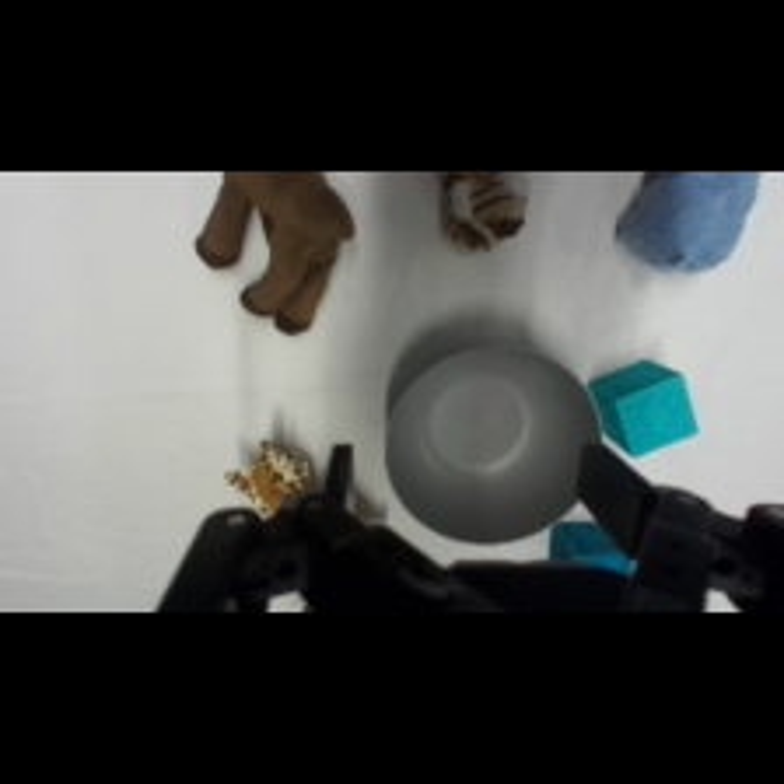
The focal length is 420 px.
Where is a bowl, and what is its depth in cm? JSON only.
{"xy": [495, 439], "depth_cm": 40.0}
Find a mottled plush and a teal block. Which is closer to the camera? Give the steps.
Mottled plush: pixel (484, 204), depth ≈ 29.8 cm
Teal block: pixel (645, 407), depth ≈ 34.3 cm
Depths: 29.8 < 34.3
Closer: mottled plush
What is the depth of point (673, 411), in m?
0.34
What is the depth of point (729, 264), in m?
0.36
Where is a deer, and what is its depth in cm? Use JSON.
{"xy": [281, 243], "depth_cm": 29.4}
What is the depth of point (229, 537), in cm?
9.6
